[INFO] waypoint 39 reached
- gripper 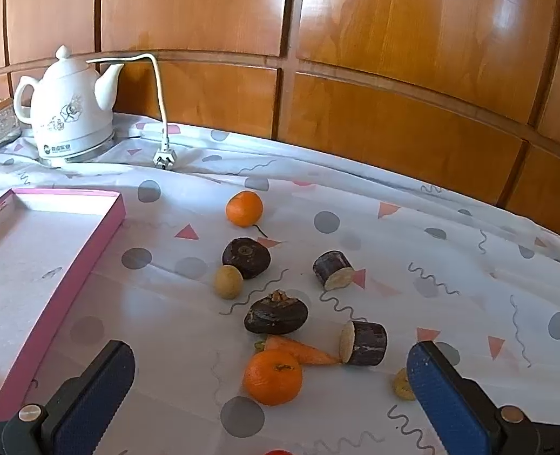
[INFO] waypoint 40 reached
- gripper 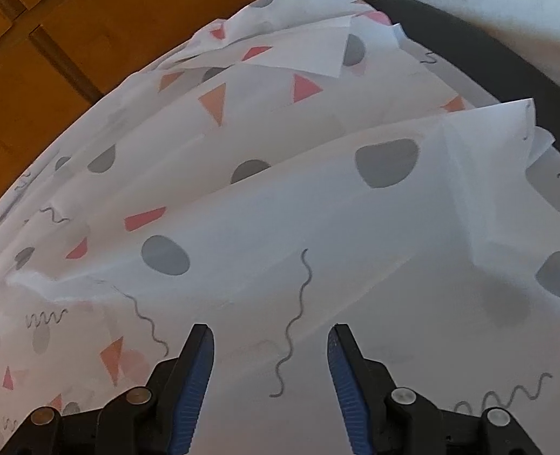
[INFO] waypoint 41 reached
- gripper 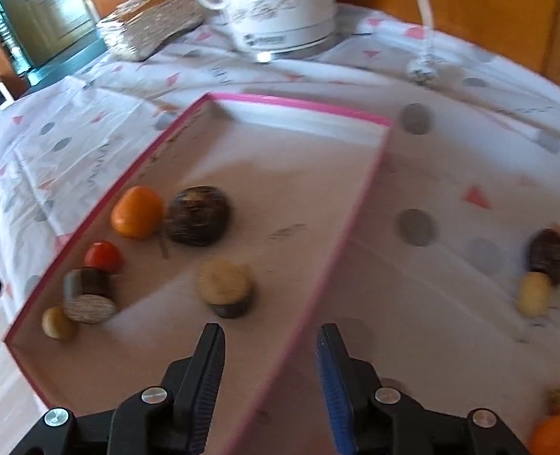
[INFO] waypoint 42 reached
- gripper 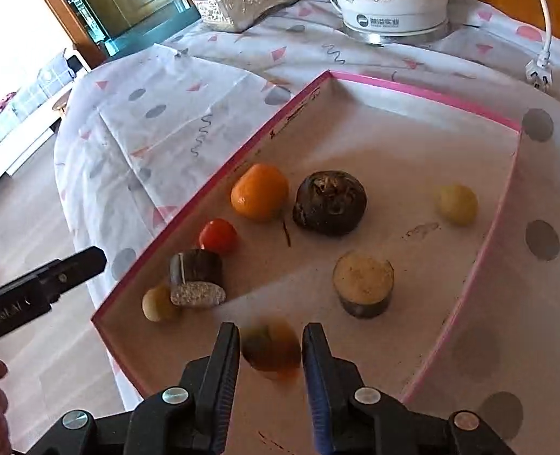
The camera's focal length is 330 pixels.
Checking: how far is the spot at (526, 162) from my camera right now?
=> It's roughly 20.7 centimetres from the lens.
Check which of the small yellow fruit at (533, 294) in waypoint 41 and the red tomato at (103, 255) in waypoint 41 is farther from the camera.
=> That would be the red tomato.
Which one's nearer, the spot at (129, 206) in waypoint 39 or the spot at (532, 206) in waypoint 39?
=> The spot at (129, 206) in waypoint 39.
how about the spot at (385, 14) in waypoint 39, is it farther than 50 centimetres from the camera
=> no
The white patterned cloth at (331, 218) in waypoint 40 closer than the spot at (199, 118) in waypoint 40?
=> yes
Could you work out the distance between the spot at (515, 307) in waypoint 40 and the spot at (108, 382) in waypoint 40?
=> That's roughly 26.0 centimetres.
